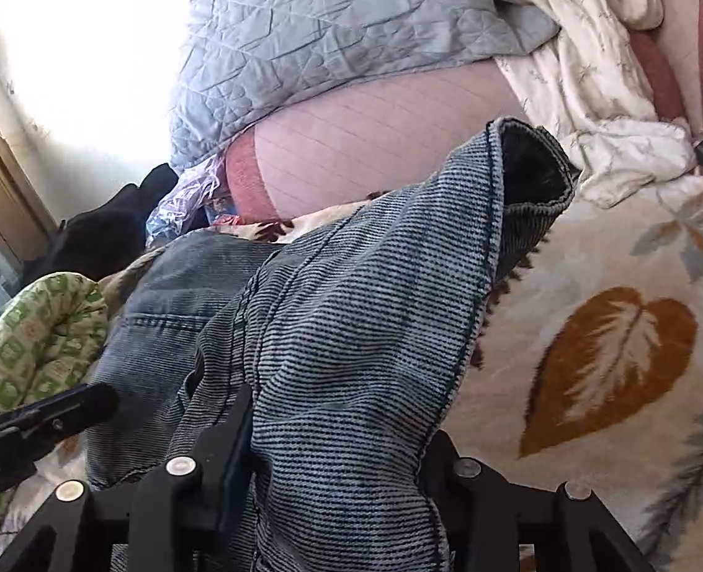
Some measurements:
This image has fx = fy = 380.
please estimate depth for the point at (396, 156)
53.4 cm
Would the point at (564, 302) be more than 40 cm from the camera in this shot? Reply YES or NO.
NO
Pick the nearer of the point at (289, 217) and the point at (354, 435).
the point at (354, 435)
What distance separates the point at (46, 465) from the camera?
32.1 cm
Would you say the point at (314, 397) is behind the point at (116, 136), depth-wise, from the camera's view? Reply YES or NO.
NO
